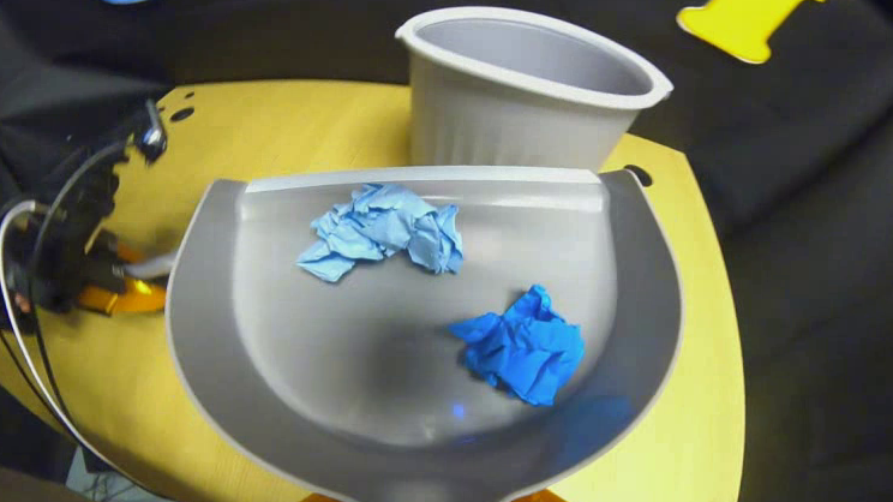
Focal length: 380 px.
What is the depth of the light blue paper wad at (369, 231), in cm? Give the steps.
Physical span ≈ 6.6 cm
Edge pixels: (315, 235), (456, 225)
Apparent span = √((456 − 315)² + (235 − 225)²) = 141 px
Distance from the camera = focal length × physical span / apparent span = 380 × 6.6 / 141 = 17.8 cm
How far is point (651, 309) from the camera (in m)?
0.140
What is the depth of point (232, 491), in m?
0.235
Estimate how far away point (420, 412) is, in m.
0.153
